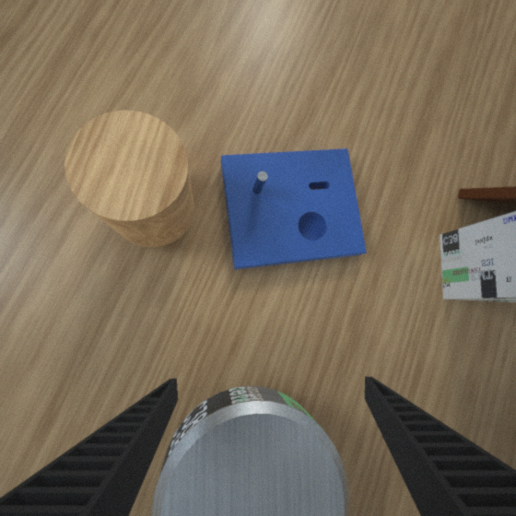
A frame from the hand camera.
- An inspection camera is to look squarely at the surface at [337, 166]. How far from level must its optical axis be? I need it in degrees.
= 90
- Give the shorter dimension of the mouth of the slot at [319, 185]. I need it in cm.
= 0.5
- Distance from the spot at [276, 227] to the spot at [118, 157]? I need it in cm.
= 8.7
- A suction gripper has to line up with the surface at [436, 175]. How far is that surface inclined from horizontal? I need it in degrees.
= 0
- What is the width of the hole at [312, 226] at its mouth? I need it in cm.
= 1.7
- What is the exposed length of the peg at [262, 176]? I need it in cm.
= 1.9
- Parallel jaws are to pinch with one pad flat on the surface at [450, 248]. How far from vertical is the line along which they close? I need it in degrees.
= 90
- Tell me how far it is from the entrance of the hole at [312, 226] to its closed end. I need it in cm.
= 0.8
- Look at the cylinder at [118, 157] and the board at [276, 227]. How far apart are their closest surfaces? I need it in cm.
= 1.8
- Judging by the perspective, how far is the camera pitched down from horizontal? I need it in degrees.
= 78
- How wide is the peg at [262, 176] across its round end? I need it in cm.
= 0.5
